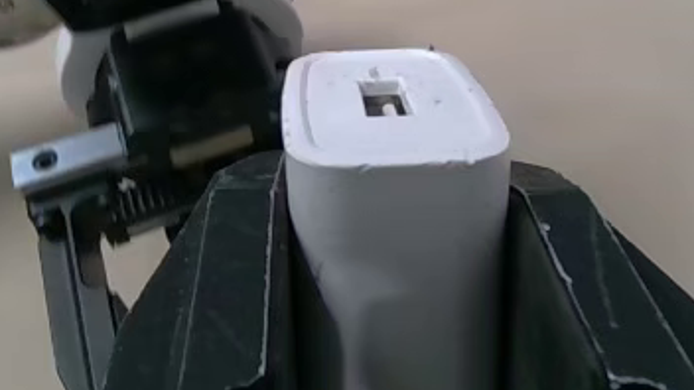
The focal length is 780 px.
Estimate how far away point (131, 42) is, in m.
0.181
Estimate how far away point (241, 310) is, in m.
0.063
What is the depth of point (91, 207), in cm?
16.9
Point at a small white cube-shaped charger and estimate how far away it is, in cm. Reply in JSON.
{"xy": [391, 197], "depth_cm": 7.1}
